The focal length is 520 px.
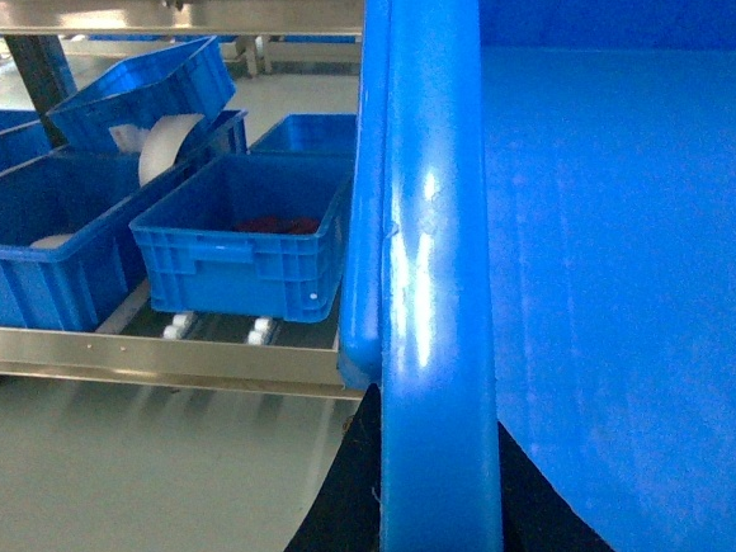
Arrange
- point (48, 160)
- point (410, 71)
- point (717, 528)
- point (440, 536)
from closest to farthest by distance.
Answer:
1. point (440, 536)
2. point (410, 71)
3. point (717, 528)
4. point (48, 160)

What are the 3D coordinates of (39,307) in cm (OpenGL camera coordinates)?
(-51.5, -5.0, -79.7)

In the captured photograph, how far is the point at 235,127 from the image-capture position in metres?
1.264

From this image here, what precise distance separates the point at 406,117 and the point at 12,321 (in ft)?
3.148

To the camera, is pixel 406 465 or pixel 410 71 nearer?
pixel 406 465

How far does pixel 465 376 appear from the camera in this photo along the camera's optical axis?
0.226 ft

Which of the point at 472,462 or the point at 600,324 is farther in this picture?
the point at 600,324

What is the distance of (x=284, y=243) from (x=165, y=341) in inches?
10.33

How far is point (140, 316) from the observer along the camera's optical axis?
92.5cm

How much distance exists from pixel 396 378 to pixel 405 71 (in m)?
0.052

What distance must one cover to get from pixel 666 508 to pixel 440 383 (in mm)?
194

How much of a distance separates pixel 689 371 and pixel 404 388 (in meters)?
0.215

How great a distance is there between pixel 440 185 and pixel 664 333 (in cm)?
20.3

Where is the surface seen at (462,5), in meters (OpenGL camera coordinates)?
(0.017, 0.048, -0.090)

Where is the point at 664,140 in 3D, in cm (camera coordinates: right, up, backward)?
(15.8, 7.2, -27.2)

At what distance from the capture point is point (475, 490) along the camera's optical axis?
0.212 ft

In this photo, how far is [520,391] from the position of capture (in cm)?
22.3

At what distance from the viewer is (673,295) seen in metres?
0.240

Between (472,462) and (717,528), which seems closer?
(472,462)

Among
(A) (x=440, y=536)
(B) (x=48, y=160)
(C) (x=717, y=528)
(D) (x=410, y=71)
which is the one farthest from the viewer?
(B) (x=48, y=160)

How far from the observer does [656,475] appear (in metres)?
0.211

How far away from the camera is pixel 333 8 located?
58.5cm

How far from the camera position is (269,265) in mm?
789
